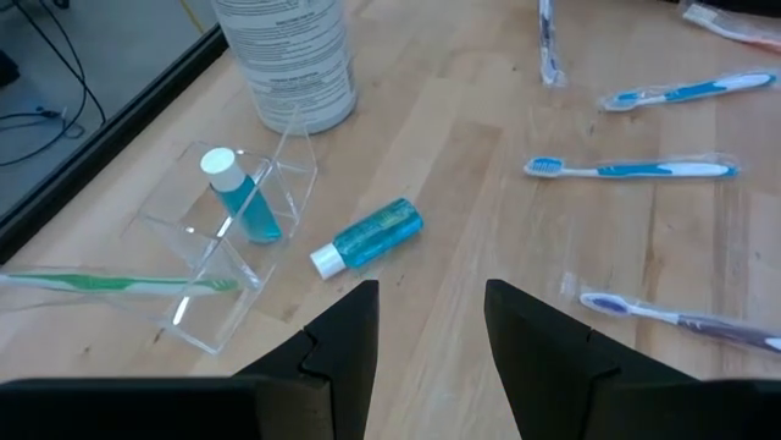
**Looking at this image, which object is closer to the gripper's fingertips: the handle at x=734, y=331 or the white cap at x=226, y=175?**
the white cap

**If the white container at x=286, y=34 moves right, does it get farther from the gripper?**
no

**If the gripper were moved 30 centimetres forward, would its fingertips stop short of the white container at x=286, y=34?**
no

